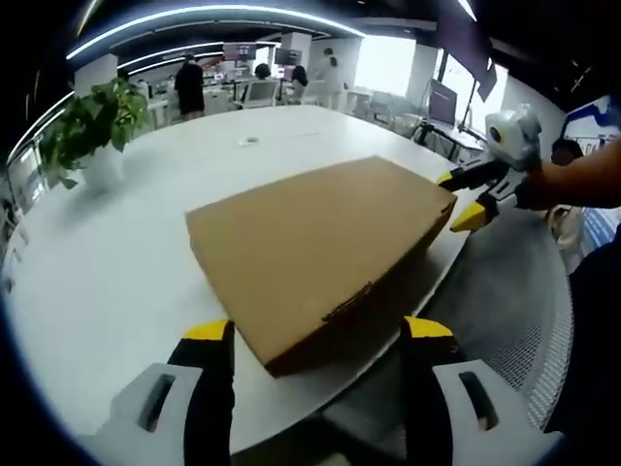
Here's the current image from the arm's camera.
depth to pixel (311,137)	633 mm
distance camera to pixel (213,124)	710 mm
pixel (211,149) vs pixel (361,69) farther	Pixel (361,69)
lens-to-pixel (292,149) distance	529 mm
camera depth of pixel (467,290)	243 mm
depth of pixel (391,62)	3475 mm
